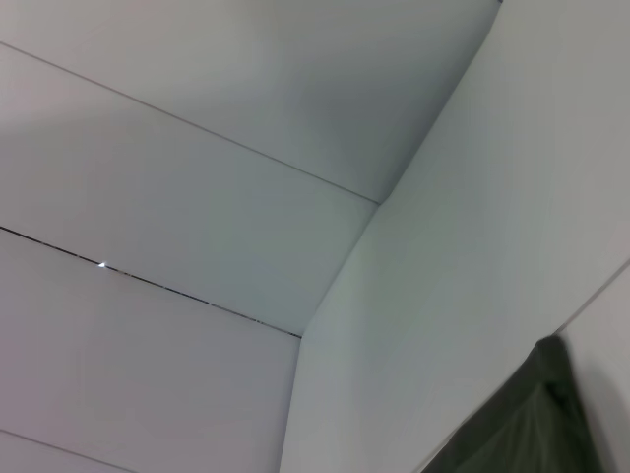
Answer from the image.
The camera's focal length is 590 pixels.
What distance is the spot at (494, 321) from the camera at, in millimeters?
554 mm
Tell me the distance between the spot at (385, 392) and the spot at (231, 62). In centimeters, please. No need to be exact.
56 cm
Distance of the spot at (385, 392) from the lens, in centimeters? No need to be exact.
74 cm
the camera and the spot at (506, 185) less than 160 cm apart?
yes
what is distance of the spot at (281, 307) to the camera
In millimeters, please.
1273 mm
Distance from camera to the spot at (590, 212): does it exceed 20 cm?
yes
